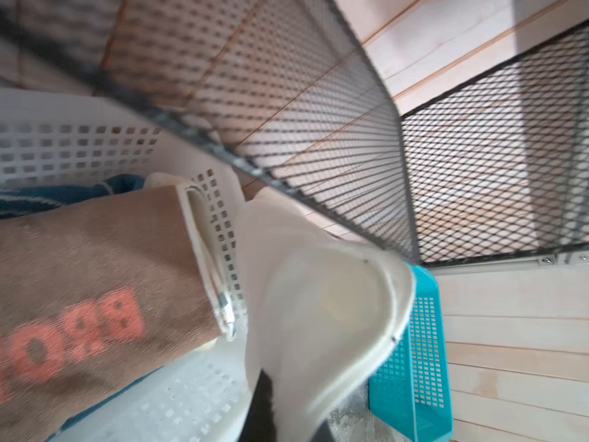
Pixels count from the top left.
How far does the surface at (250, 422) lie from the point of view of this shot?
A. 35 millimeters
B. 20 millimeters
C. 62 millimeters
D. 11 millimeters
C
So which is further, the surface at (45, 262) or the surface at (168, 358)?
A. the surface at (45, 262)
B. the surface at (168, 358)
B
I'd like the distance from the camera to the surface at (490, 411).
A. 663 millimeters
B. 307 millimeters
A
